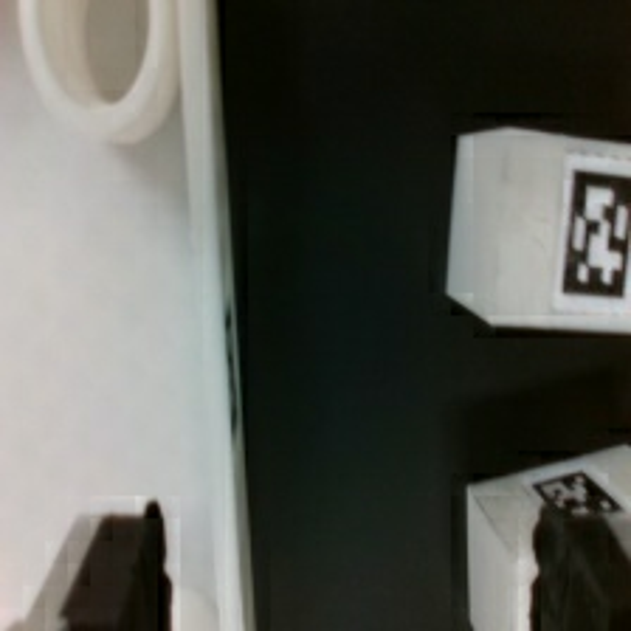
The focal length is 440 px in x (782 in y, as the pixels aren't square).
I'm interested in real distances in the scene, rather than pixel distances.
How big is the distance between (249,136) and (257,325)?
0.034 meters

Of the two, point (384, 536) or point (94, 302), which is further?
point (384, 536)

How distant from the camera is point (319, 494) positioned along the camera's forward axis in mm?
155

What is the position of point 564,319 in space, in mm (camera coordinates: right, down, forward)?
(69, 1, 127)

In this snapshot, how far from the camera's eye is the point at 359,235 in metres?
0.147

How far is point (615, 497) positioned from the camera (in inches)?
5.90

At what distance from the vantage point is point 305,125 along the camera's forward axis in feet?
0.462

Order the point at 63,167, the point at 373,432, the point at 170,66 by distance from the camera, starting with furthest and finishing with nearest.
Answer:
1. the point at 373,432
2. the point at 63,167
3. the point at 170,66

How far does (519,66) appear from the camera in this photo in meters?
0.147

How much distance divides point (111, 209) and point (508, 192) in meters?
0.115

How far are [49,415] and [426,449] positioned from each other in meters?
0.124

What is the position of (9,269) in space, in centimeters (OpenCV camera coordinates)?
(-9.3, -0.7, 13.3)

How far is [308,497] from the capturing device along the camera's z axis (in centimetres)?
15.4

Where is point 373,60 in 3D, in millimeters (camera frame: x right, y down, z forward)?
(17, -45, 141)

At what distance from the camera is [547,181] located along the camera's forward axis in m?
0.121

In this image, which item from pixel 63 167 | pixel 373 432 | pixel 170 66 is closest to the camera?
pixel 170 66

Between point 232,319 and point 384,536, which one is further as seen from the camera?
point 384,536

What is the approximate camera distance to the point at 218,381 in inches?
4.54

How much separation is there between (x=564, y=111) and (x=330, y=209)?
3.21 inches

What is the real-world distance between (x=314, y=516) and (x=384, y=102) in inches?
3.24

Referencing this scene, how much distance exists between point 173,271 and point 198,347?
1.6 cm

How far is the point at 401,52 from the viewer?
0.466 ft
